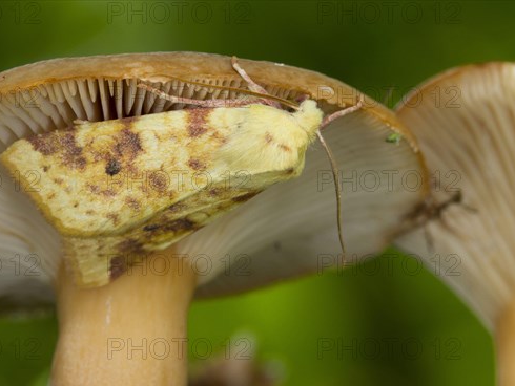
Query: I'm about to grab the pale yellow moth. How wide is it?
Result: 1.0 cm
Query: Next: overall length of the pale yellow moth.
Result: 2.1 cm
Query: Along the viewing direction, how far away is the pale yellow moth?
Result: 7.5 cm
